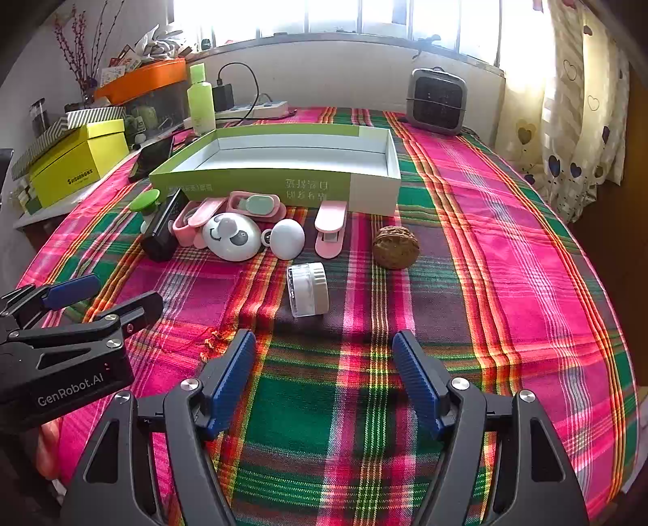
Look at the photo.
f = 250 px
Question: Depth of the spot at (484, 182) from the viewer?
Answer: roughly 25.9 centimeters

Question: i need the depth for the spot at (296, 441)
Answer: roughly 9.0 centimeters

Question: Check whether the spot at (391, 353) lies at a greater depth than the spot at (329, 170). (Y/N)
Answer: N

Question: For this image, determine the depth of the spot at (397, 324).
Answer: roughly 13.1 centimeters

Question: Calculate the distance from the spot at (482, 209) to the spot at (391, 353).
Answer: roughly 19.0 centimeters

Question: Which has the larger distance to the camera, the spot at (482, 209) or the spot at (167, 326)?
Answer: the spot at (482, 209)

Question: How far from the spot at (397, 324) is the spot at (296, 441)?
Answer: roughly 8.0 centimeters

